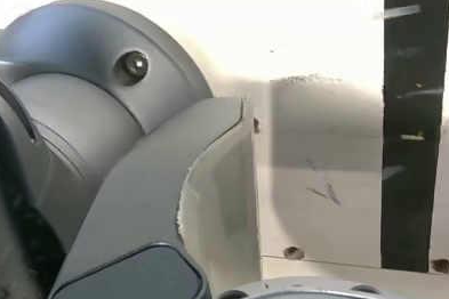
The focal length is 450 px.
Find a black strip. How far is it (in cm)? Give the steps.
Pixel: (417, 77)
Endpoints: (384, 74), (443, 79)
Span in pixels = sqrt((443 - 384)^2 + (79 - 74)^2) = 59 px
Physical span ≈ 2.0 cm
Depth = focal length * physical span / span in pixels = 450 * 2.0 / 59 = 15.3 cm
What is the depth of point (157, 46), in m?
0.17
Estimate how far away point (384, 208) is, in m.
0.19
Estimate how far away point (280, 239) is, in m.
0.21
